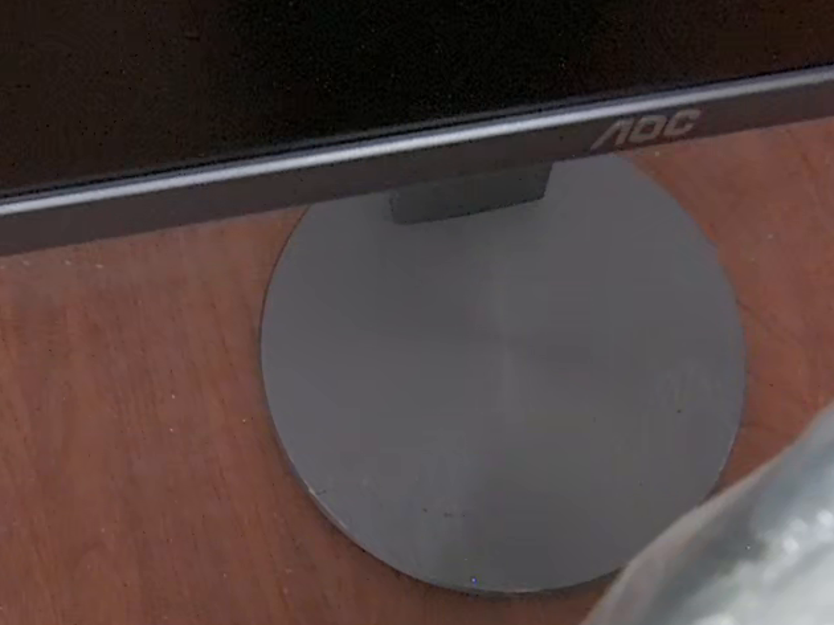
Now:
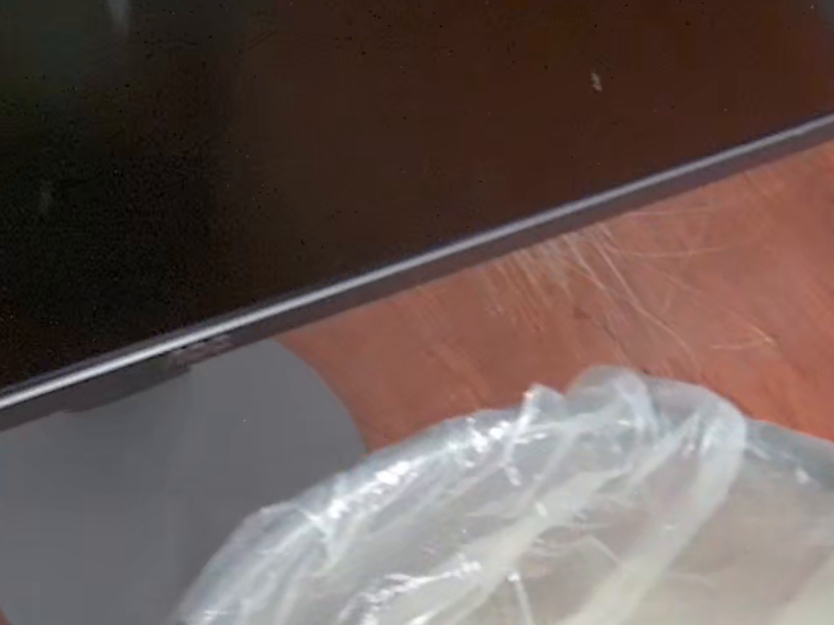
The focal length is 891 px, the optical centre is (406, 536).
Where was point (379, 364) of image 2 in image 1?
[773, 234]
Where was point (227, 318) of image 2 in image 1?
[709, 78]
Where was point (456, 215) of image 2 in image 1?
out of view
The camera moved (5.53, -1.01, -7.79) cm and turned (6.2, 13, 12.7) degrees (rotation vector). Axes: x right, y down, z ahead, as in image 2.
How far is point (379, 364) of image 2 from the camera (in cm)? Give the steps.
Match in image 1: (773, 234)
Lens distortion: small, but non-square pixels can throw off triangulation
Depth by eye ≈ 48.7 cm
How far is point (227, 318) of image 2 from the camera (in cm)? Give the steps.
Match in image 1: (709, 78)
Lens distortion: small, but non-square pixels can throw off triangulation
Depth by eye ≈ 27.2 cm
